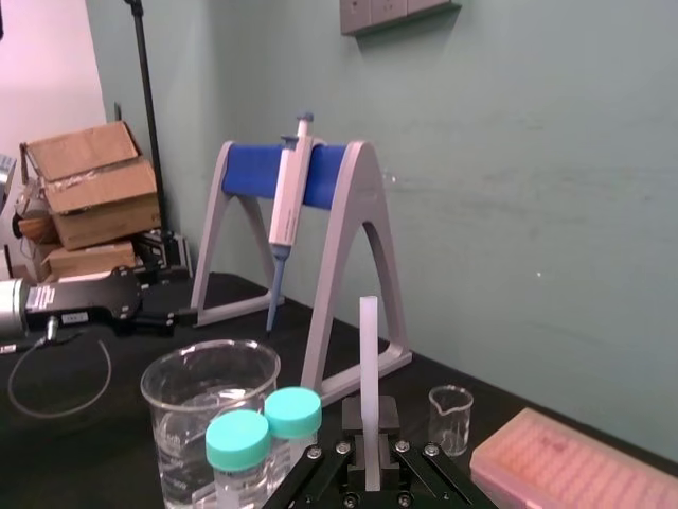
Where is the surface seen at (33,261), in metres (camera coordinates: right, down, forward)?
(-1.605, 0.001, 2.139)

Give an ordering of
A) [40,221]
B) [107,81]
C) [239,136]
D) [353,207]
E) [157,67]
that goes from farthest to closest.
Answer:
1. [107,81]
2. [40,221]
3. [157,67]
4. [239,136]
5. [353,207]

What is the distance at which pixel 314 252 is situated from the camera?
108.5 cm

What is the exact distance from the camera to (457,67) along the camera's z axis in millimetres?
707

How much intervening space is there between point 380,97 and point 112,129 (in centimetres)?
128.1

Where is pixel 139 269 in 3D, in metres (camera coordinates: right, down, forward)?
(-0.225, 0.009, 0.459)

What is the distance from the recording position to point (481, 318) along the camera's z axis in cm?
77.1

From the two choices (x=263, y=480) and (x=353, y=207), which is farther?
(x=353, y=207)

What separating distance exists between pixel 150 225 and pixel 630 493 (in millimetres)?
1845

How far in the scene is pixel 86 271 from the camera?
159.0 cm

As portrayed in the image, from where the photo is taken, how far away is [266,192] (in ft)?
1.74

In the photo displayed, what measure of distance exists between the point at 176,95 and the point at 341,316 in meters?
1.06

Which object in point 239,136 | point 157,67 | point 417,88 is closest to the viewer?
point 417,88

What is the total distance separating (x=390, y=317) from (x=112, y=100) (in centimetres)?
221.5

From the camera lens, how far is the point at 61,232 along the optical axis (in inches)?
63.31

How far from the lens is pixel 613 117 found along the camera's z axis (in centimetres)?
55.9

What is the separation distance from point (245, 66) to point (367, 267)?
0.68 m

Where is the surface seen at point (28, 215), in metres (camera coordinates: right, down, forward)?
(-1.414, -0.204, 1.853)

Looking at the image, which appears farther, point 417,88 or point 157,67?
point 157,67

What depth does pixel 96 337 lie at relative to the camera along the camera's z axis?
0.61 meters

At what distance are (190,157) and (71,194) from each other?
0.48m

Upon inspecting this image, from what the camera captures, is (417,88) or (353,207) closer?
(353,207)

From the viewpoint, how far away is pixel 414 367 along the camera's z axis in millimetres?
521
